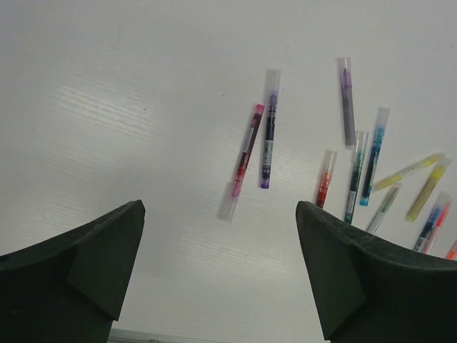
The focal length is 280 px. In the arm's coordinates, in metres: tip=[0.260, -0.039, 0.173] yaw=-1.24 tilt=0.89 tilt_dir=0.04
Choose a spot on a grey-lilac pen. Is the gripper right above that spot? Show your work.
Grey-lilac pen: at (343, 62)
Going straight down, the gripper lands at: (174, 183)
Offset right in the image ~ 0.220 m
Offset up in the image ~ 0.153 m
Image right, in the arm's axes = (cos(yaw), sin(yaw)) = (cos(-1.24), sin(-1.24)) = (0.325, -0.946)
Image up, in the arm's axes = (-sin(yaw), cos(yaw)) = (0.946, 0.325)
Move = offset right * image right + offset up * image up = 0.220 * (0.325, -0.946) + 0.153 * (0.946, 0.325) = (0.216, -0.158) m
New position = tip + move = (0.260, -0.039) + (0.216, -0.158) = (0.476, -0.197) m
Distance to move = sqrt(0.216**2 + (-0.158)**2) = 0.268 m
Lined up (within 0.02 m)? 0.268 >= 0.02, so no
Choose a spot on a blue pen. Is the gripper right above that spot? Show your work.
Blue pen: at (383, 114)
Going straight down, the gripper lands at: (174, 183)
Offset right in the image ~ 0.292 m
Offset up in the image ~ 0.089 m
Image right, in the arm's axes = (cos(yaw), sin(yaw)) = (cos(-1.24), sin(-1.24)) = (0.325, -0.946)
Image up, in the arm's axes = (-sin(yaw), cos(yaw)) = (0.946, 0.325)
Move = offset right * image right + offset up * image up = 0.292 * (0.325, -0.946) + 0.089 * (0.946, 0.325) = (0.179, -0.247) m
New position = tip + move = (0.260, -0.039) + (0.179, -0.247) = (0.439, -0.286) m
Distance to move = sqrt(0.179**2 + (-0.247)**2) = 0.305 m
Lined up (within 0.02 m)? 0.305 >= 0.02, so no
